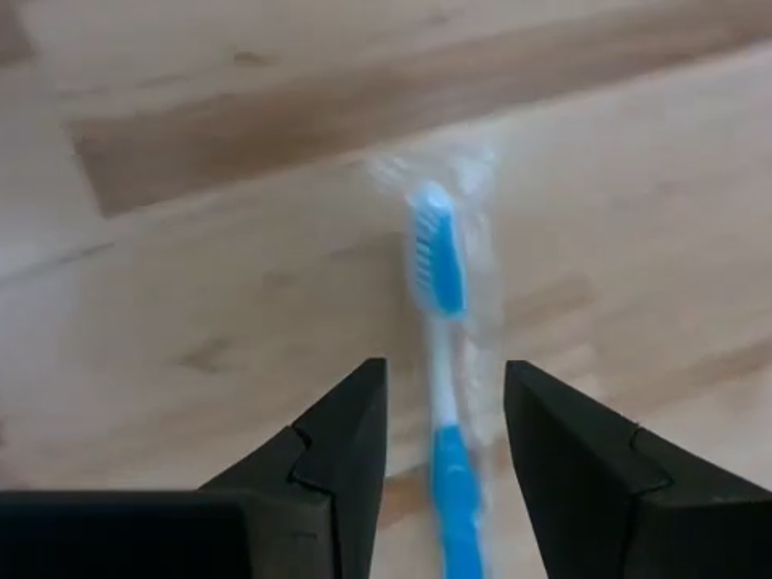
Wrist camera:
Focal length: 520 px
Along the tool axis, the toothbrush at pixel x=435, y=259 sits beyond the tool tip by 1.2 inches.
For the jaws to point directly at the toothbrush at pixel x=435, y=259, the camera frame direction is up.
